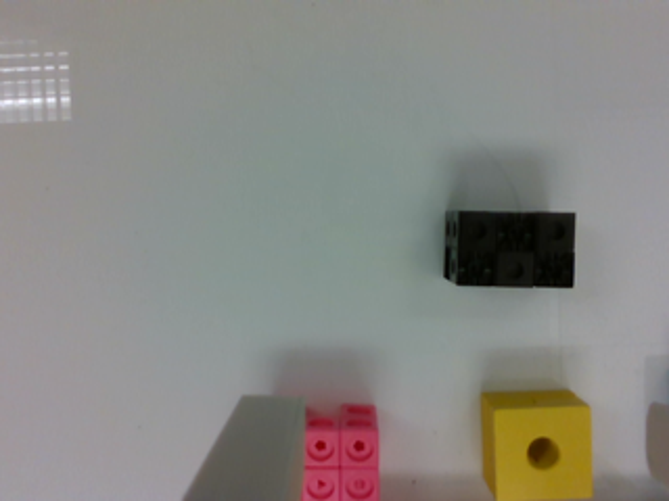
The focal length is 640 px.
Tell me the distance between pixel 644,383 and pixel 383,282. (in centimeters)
15.6 centimeters

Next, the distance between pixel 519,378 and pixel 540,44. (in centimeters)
18.4 centimeters

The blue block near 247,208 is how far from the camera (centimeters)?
Blue block not visible

